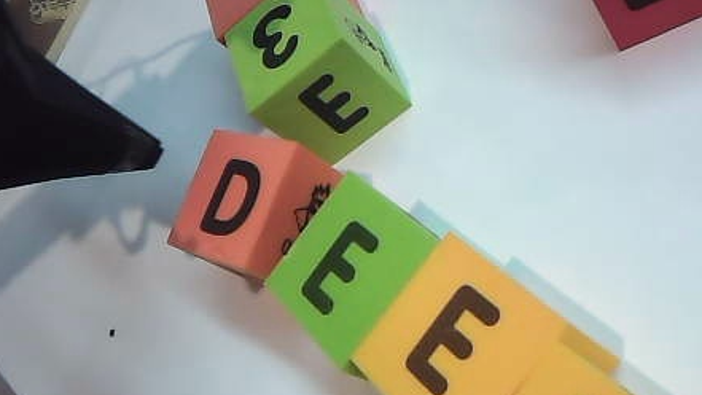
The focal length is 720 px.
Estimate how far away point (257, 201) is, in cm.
26.8
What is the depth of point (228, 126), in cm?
37.7
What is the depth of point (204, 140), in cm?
38.4
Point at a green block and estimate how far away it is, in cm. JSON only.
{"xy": [320, 61], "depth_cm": 27.9}
